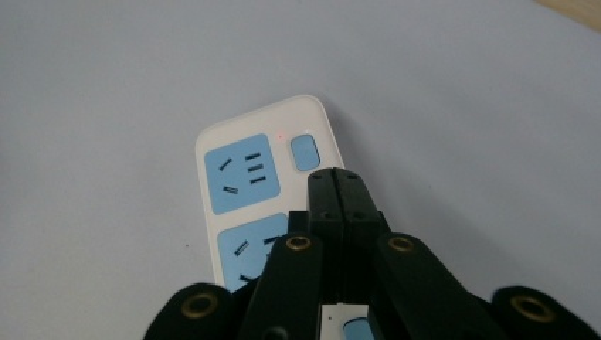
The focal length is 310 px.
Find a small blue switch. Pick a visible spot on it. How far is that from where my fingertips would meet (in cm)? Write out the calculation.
Where the fingertips would meet: pixel (324, 187), depth ≈ 11.2 cm
Small blue switch: pixel (305, 153), depth ≈ 14.5 cm
Ahead = object depth - fingertip depth = 14.5 - 11.2 = 3.3 cm
Right of the fingertips ≈ -0.6 cm
Down from the fingertips ≈ -1.4 cm
Straight-line distance = √(ahead² + right² + down²) = √(3.3² + (-0.6)² + (-1.4)²) = 3.6 cm
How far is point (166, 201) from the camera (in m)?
0.18
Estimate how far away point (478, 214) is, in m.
0.15
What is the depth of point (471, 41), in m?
0.18
